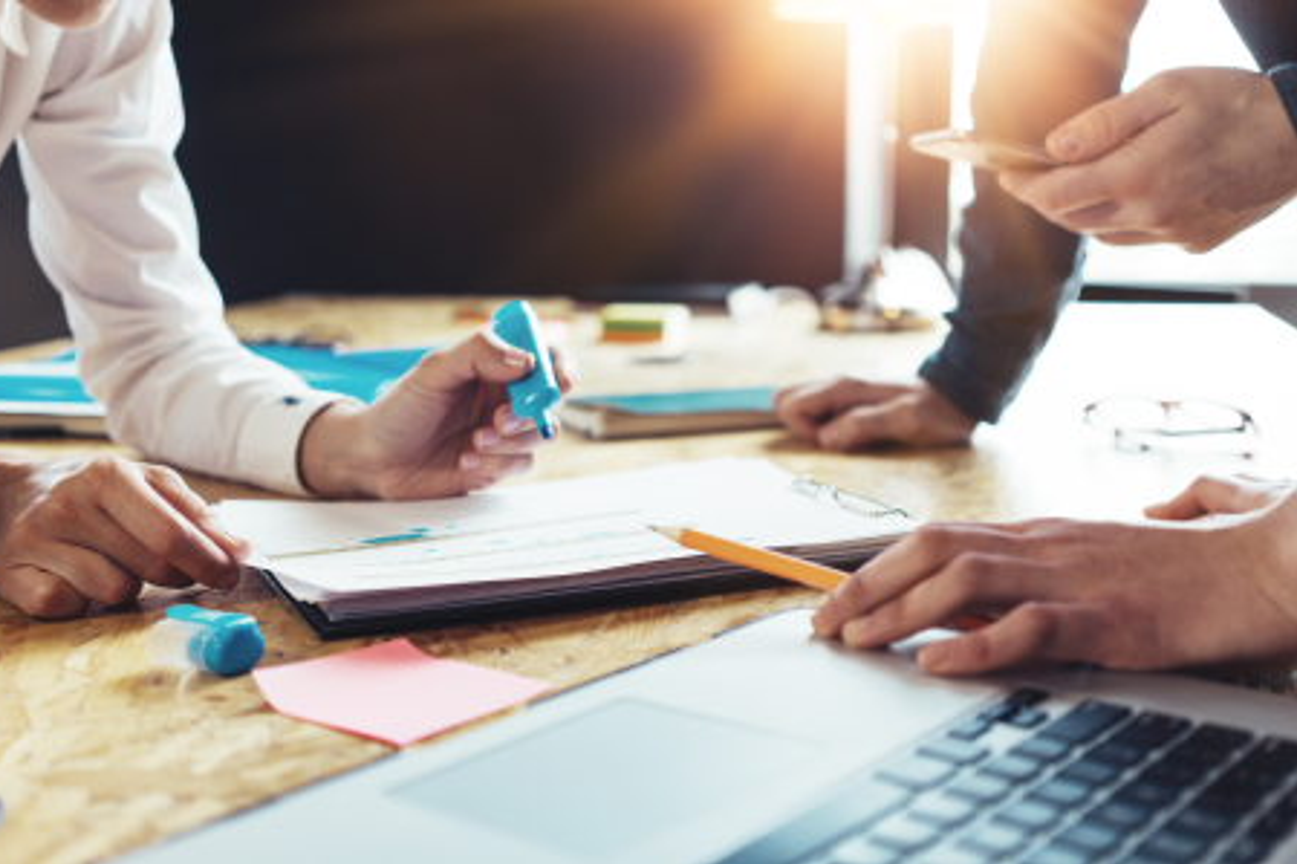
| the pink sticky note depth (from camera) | 66 cm |
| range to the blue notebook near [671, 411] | 115 cm |
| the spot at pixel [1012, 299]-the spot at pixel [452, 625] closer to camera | the spot at pixel [452, 625] |
